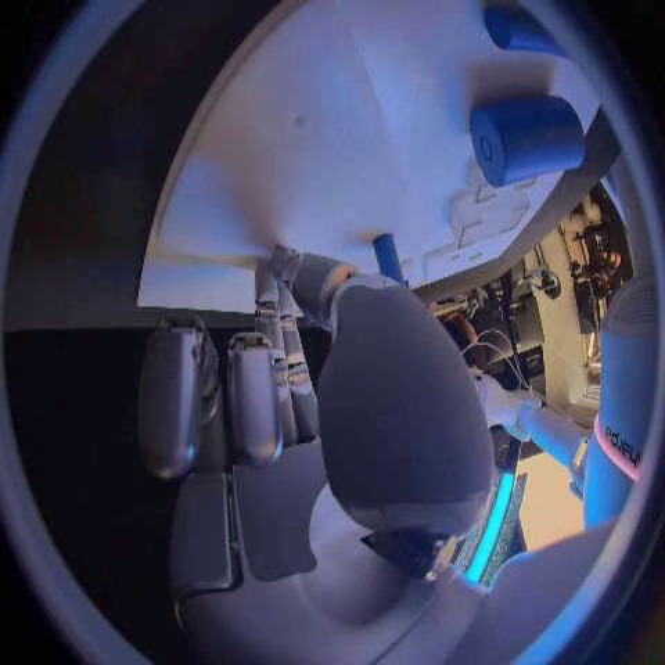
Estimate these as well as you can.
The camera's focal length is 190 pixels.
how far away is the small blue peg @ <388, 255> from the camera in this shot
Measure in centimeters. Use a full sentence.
The range from the camera to the small blue peg @ <388, 255> is 12.6 cm.

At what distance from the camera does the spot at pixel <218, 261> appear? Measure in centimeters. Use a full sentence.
From the viewpoint of this photo, the spot at pixel <218, 261> is 11.9 cm away.

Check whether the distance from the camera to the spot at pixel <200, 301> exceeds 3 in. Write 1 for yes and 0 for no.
1

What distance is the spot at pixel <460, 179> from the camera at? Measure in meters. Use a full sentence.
From where the picture was taken, the spot at pixel <460, 179> is about 0.092 m away.

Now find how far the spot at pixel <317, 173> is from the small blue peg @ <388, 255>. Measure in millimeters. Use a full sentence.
The spot at pixel <317, 173> lies at a distance from the small blue peg @ <388, 255> of about 70 mm.

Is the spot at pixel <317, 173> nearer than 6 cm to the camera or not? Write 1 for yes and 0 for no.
0

